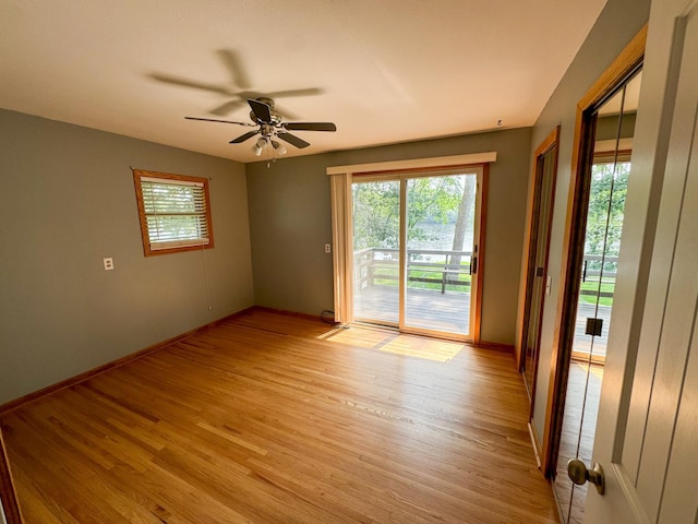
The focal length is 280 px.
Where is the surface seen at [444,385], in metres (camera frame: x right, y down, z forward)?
(0.86, 1.12, 2.52)

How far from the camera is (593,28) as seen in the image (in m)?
1.30

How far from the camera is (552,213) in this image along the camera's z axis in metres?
1.79

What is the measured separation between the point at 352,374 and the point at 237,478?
1.30m

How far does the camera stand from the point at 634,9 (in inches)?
37.4

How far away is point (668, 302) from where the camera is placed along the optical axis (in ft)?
1.53

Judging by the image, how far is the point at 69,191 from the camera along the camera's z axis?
8.41 feet

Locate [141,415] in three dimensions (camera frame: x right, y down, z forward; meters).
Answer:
(-1.65, 1.22, 2.22)

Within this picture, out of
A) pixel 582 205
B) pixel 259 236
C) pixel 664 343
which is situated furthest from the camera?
pixel 259 236

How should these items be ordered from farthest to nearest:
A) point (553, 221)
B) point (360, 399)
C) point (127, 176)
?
1. point (127, 176)
2. point (360, 399)
3. point (553, 221)

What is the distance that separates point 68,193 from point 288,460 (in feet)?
9.83

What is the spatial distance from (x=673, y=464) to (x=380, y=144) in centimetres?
345

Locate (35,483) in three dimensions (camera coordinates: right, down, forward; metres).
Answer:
(-1.85, 1.30, 1.64)

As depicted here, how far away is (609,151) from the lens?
1.18 metres

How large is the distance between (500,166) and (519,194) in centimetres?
36

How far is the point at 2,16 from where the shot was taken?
3.99 ft

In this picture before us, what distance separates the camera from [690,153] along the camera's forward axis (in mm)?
428

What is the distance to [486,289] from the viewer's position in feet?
10.3

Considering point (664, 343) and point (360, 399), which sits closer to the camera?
point (664, 343)

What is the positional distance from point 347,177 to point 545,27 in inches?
97.7

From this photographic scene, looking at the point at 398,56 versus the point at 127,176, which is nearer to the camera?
the point at 398,56

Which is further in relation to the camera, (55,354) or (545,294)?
(55,354)

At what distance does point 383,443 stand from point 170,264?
3130 millimetres
